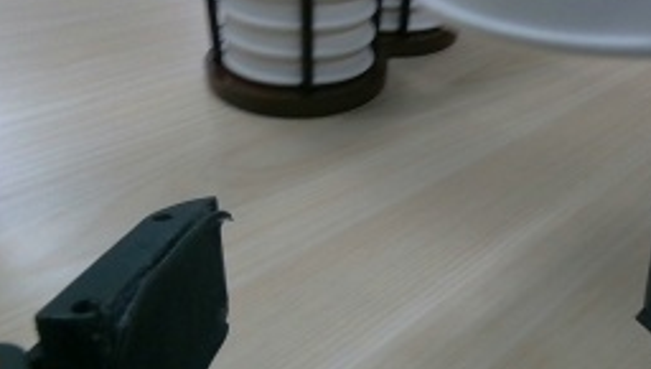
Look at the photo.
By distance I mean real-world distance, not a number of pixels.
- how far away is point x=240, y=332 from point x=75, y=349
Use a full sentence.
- The actual distance between point x=75, y=349 and point x=240, y=332 is close to 12.4 centimeters.
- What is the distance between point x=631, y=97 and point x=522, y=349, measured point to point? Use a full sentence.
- In the real scene, point x=631, y=97 and point x=522, y=349 are separated by 21.8 centimeters, point to point.
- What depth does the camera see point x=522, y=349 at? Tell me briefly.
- Looking through the camera, point x=522, y=349 is about 17.6 centimeters away.
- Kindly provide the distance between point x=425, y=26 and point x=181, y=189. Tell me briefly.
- distance from point x=425, y=26 to point x=181, y=189 is roughly 20.4 centimeters
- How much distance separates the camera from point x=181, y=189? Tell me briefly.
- Point x=181, y=189 lies at roughly 25.0 centimeters from the camera.
